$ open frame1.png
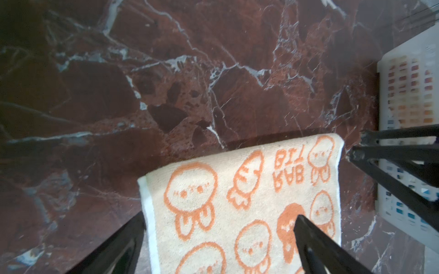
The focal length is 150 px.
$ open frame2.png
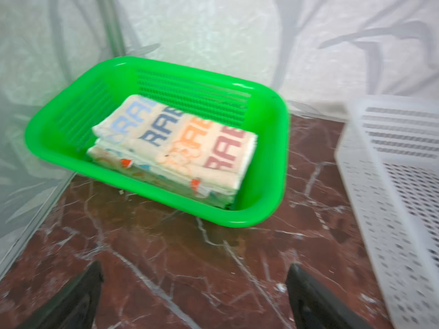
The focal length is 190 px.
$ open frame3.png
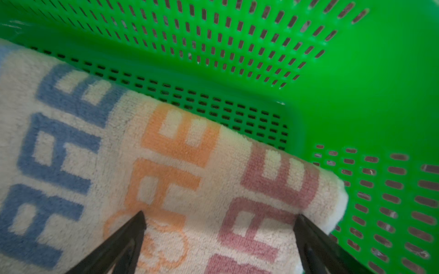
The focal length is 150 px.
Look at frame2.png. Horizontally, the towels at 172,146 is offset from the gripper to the left.
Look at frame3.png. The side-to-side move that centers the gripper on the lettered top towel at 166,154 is 1 inch left.
